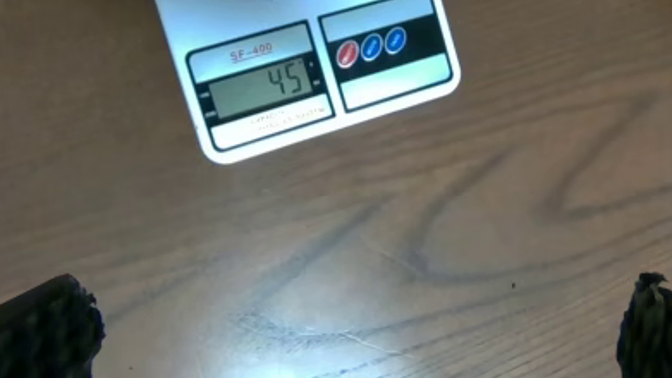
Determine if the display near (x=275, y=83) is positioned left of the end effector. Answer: Yep
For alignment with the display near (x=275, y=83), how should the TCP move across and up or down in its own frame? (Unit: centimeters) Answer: left by 4.8 and down by 4.3
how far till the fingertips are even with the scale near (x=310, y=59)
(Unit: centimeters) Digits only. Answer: 22.0
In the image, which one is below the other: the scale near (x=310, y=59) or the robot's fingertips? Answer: The robot's fingertips
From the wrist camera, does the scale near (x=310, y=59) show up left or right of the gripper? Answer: left
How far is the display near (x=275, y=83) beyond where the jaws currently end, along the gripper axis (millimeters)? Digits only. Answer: 211
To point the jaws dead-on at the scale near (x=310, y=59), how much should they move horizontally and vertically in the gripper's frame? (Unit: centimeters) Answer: left by 3.0 and down by 3.3
